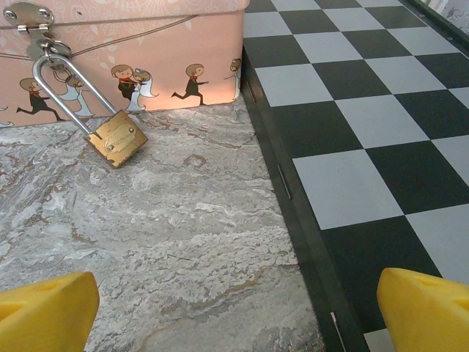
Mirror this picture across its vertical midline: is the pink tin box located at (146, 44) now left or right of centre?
Right.
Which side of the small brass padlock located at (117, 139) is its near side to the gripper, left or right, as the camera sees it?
Right.
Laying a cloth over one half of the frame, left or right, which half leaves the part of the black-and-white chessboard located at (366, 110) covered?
Right.
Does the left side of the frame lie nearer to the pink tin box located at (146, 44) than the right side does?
Yes.
